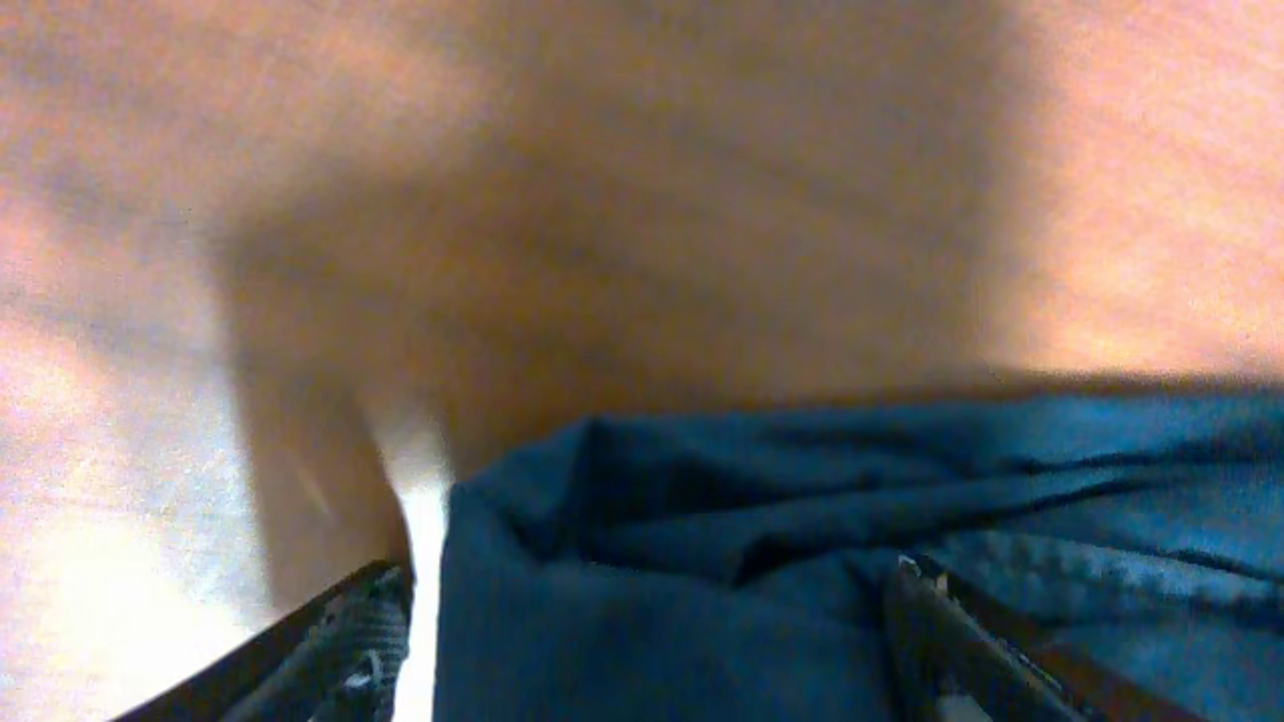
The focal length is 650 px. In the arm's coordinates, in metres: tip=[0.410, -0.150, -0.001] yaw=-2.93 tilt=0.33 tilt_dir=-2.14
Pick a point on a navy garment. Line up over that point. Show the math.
Navy garment: pixel (805, 530)
Where the gripper would land: (639, 592)
Error right in the image ~ 0.028 m
Error up in the image ~ 0.005 m
Image right, in the arm's axes = (cos(yaw), sin(yaw)) = (cos(-2.93), sin(-2.93)) = (-0.978, -0.210)
Image up, in the arm's axes = (-sin(yaw), cos(yaw)) = (0.210, -0.978)
Move = error right * image right + error up * image up = 0.028 * (-0.978, -0.210) + 0.005 * (0.210, -0.978) = (-0.026, -0.011) m
Goal = tip + move = (0.410, -0.150) + (-0.026, -0.011) = (0.384, -0.161) m
Distance to move = sqrt((-0.026)**2 + (-0.011)**2) = 0.028 m
Lined up to begin with (within 0.02 m)? 0.028 >= 0.02, so no
